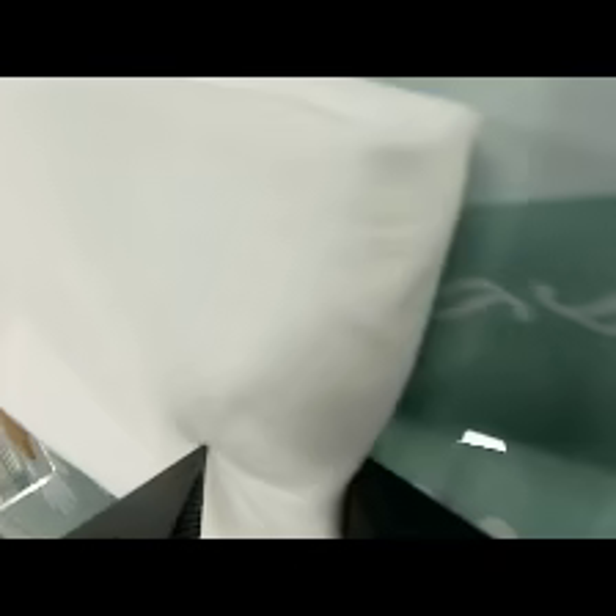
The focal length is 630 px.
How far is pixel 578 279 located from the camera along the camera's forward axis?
0.394 feet

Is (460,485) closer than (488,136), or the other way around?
(488,136)

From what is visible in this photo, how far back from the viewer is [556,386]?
0.440 ft

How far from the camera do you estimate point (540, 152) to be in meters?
0.114

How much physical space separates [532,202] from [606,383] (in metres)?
0.039

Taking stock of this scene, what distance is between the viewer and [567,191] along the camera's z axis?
0.114m

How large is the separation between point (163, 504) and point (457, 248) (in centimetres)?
8.8

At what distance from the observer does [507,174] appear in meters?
0.121

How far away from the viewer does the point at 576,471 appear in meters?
0.141

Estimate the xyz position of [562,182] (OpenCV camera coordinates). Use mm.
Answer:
(53, -29, 114)

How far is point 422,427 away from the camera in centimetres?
17.0

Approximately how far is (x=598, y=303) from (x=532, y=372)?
2.3 centimetres

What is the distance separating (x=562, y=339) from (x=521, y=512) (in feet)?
0.173

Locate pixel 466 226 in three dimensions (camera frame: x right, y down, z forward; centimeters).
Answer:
(4.2, -2.4, 13.3)

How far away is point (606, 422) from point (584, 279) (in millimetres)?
32

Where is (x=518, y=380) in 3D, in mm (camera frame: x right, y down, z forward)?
(56, 9, 140)

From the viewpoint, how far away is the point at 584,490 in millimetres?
142

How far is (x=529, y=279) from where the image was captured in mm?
127
